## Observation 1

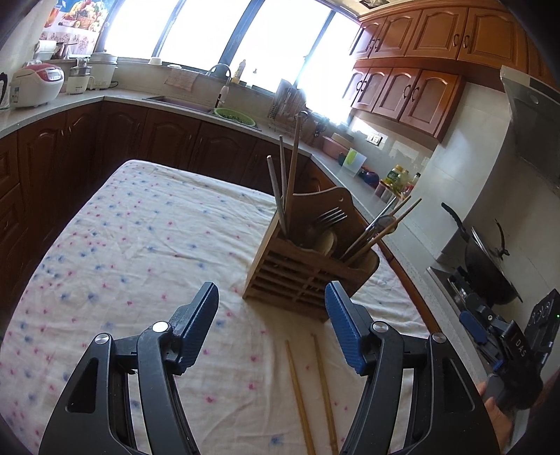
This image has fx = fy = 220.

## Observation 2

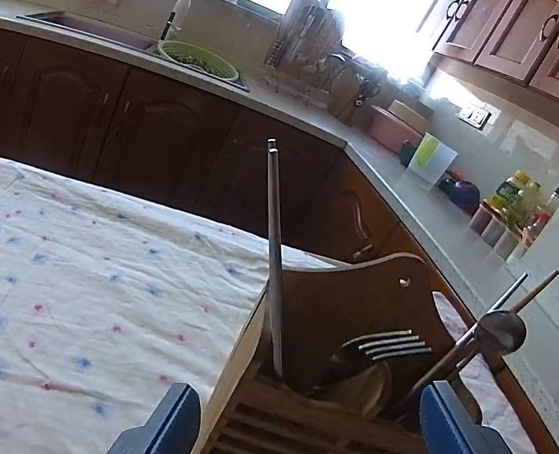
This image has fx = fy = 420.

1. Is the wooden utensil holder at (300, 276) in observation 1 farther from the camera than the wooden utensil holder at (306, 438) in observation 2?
Yep.
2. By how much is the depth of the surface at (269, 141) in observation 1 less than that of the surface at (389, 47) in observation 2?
641 mm.
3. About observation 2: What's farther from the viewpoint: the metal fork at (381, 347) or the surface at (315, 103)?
The surface at (315, 103).
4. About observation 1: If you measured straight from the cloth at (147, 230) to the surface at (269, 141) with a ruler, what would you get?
1090 mm.
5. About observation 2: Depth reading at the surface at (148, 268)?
417 mm.
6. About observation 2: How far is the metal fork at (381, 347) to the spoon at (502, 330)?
85 mm.
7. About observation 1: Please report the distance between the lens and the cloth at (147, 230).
316 mm.
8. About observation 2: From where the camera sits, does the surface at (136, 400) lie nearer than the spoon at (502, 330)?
Nope.
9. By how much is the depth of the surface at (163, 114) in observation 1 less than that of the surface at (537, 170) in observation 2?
197 mm.
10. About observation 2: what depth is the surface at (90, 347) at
298 mm.
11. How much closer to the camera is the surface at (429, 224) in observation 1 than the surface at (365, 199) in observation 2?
348 mm.
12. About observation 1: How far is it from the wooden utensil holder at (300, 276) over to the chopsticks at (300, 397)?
158 mm.
